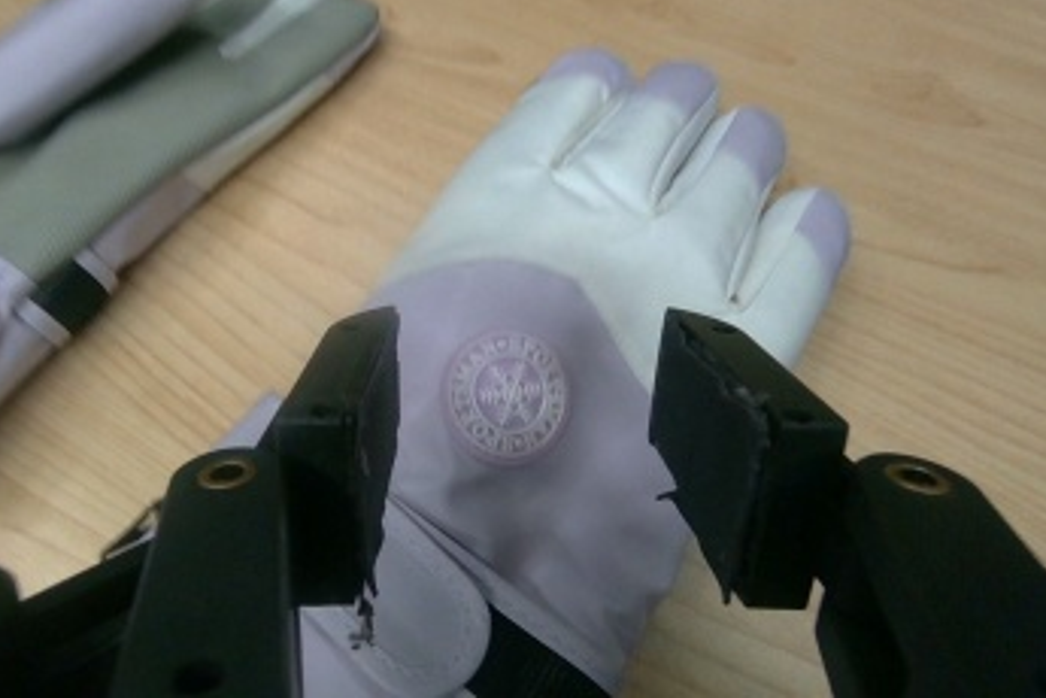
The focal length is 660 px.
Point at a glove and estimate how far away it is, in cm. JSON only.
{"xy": [10, 177], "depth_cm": 19.0}
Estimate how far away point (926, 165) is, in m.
0.225
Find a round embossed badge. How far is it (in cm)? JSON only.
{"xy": [504, 377], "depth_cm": 16.1}
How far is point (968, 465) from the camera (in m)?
0.175
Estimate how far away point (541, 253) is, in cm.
18.1
